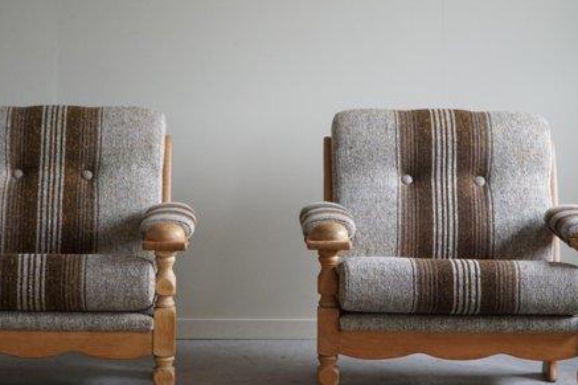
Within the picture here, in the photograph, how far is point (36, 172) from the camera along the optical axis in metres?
2.93

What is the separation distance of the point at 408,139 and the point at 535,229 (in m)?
0.49

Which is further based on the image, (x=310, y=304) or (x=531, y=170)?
(x=310, y=304)

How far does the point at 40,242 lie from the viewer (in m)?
2.84

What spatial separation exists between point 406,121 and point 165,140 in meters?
0.80

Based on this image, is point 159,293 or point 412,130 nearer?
point 159,293

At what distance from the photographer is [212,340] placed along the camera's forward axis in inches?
139

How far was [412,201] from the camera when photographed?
294 centimetres

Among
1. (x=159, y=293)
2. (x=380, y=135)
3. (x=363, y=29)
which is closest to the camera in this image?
(x=159, y=293)

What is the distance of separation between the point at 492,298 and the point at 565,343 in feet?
0.89

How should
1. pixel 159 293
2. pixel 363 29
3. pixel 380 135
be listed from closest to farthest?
pixel 159 293 < pixel 380 135 < pixel 363 29

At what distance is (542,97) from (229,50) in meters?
1.24

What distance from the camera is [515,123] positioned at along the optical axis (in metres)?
3.03

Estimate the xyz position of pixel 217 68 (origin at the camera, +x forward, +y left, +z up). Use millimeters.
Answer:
(3508, 276, 480)

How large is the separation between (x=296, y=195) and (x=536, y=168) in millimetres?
954

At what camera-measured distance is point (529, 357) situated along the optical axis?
256 cm

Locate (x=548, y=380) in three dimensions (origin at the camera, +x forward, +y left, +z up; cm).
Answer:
(304, -86, -62)

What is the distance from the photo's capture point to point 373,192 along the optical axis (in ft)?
9.60

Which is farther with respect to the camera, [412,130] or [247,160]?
[247,160]

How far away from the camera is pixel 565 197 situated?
3621 mm

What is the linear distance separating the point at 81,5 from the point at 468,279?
1870 millimetres

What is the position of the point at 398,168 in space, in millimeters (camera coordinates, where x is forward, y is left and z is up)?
(2981, -358, 78)

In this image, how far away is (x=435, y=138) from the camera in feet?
9.82
